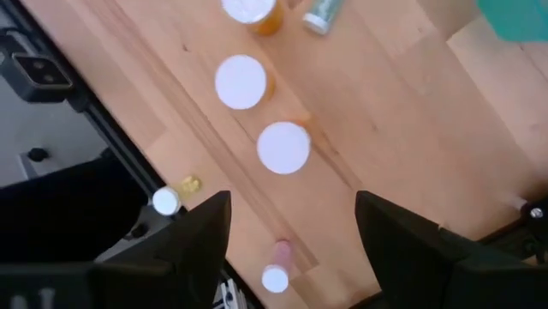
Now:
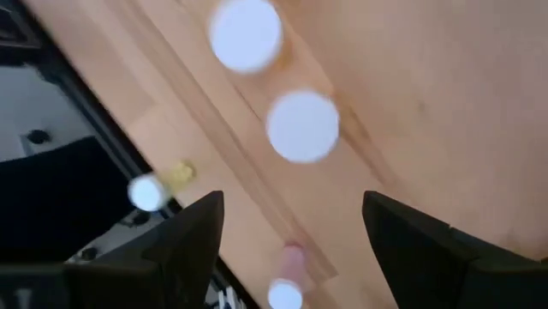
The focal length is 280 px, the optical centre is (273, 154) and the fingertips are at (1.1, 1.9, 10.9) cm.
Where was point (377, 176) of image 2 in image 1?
[345, 182]
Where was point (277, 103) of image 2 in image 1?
[266, 132]
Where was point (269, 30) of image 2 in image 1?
[257, 80]
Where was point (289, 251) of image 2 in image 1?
[279, 245]
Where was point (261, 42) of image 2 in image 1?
[252, 88]
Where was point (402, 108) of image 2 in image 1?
[361, 130]
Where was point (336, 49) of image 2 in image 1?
[310, 86]
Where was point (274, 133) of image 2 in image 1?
[264, 153]
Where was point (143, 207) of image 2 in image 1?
[164, 212]
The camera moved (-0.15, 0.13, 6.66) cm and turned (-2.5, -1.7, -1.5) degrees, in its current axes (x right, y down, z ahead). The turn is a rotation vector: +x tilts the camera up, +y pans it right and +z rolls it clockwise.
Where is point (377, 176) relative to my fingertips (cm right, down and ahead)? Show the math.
Same point in image 1: (345, 182)
Lens distortion: small
Corrected for the turn = (345, 182) rotated by (2.5, 1.7, 1.5) degrees = (353, 172)
Disparity in x = 353 - 377 = -24 px
Pixels from centre = 353 - 273 = 80 px
Depth = (focal length * move right - pixels from centre * move ahead) / disparity = (280 * (-0.15) - 80 * 6.66) / (-24) = (-42 - 532.8) / (-24) = -574.8 / (-24) = 23.9 cm
Right of the camera = (x - centre x) * depth / focal length = (377 - 273) * 23.9 / 280 = 8.9 cm
Down from the camera = (y - centre y) * depth / focal length = (176 - 154) * 23.9 / 280 = 1.9 cm
Offset = (right, down, depth) - fingertips = (8.9, 1.9, 23.9) - (1.1, 1.9, 10.9) = (7.8, 0.0, 13.0) cm
Would closing now pinch that exact spot? no
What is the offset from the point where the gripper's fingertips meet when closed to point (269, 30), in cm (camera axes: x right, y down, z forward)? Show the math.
Same point in image 1: (257, 80)
Lens distortion: small
Corrected for the turn = (257, 80) rotated by (2.5, 1.7, 1.5) degrees = (267, 67)
Disparity in y = 67 - 30 = 37 px
Pixels from centre = 67 - 154 = -87 px
Depth = (focal length * move down - pixels from centre * move ahead) / disparity = (280 * 0.13 - (-87) * 6.66) / 37 = (36.4 - (-579.42)) / 37 = 615.82 / 37 = 16.6 cm
Right of the camera = (x - centre x) * depth / focal length = (269 - 273) * 16.6 / 280 = -0.2 cm
Down from the camera = (y - centre y) * depth / focal length = (30 - 154) * 16.6 / 280 = -7.4 cm
Offset = (right, down, depth) - fingertips = (-0.2, -7.4, 16.6) - (1.1, 1.9, 10.9) = (-1.3, -9.3, 5.7) cm
Would closing now pinch that exact spot? no
